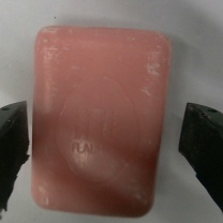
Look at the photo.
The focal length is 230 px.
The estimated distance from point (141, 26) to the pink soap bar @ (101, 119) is 5.3 centimeters.
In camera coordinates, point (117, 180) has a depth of 9.6 centimeters.
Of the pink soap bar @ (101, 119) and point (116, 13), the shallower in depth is the pink soap bar @ (101, 119).
